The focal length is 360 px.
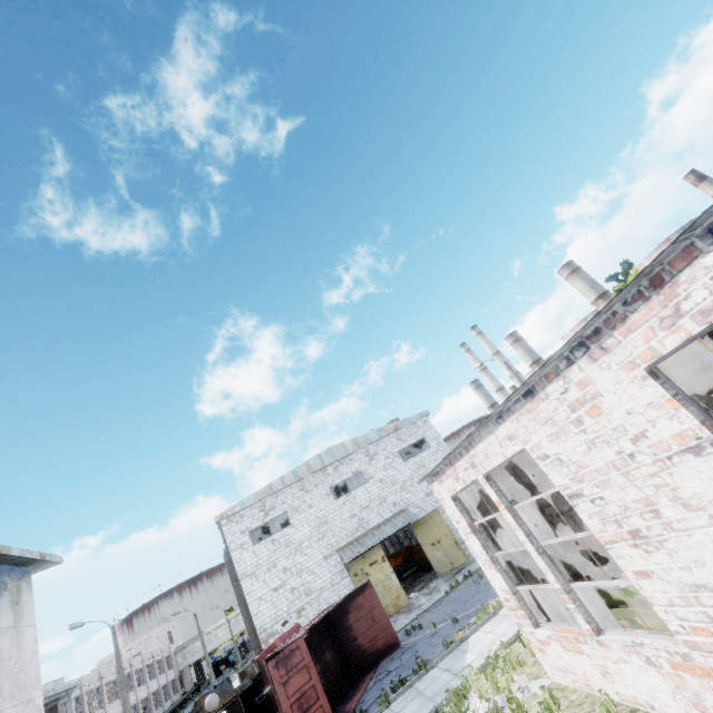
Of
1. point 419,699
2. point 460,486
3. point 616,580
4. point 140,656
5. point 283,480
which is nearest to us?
point 616,580

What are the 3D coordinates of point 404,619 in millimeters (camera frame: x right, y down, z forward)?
(2952, 16052, 21719)

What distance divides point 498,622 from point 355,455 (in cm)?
1727

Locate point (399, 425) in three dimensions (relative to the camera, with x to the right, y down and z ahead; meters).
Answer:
(3.74, 5.97, 31.05)

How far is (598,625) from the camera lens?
636 cm

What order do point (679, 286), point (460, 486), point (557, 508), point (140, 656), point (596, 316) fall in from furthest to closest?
1. point (140, 656)
2. point (557, 508)
3. point (460, 486)
4. point (596, 316)
5. point (679, 286)

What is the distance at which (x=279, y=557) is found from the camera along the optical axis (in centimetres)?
2452

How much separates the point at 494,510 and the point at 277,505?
20.4 m

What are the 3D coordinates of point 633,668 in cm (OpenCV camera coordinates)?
(451, 510, 581)

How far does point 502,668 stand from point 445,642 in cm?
678

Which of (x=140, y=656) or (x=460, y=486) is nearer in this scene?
(x=460, y=486)

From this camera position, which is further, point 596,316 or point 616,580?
point 616,580

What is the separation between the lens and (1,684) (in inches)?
267

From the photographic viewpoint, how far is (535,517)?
972 cm

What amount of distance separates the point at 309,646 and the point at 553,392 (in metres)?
16.1

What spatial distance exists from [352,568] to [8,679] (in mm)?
20605

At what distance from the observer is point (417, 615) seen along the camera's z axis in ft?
67.4

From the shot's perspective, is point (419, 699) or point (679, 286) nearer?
point (679, 286)

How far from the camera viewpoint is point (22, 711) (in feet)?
23.0

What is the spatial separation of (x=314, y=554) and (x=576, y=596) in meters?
21.8

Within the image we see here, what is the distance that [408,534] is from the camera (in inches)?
1845

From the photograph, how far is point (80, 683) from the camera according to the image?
33.2m

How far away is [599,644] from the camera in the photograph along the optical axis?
6293 millimetres
